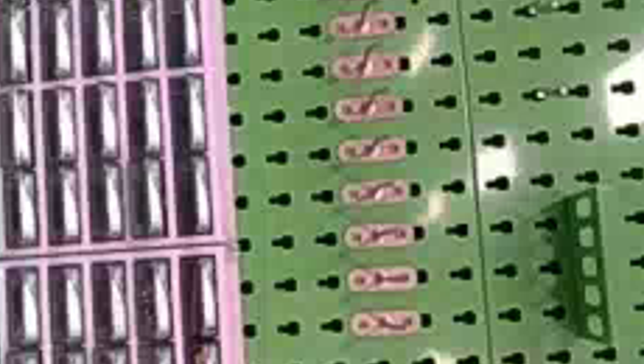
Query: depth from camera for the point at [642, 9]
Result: Estimated at 759mm.
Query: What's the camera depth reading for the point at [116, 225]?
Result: Close to 544mm.
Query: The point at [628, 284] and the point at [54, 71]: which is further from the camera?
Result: The point at [628, 284] is the more distant one.
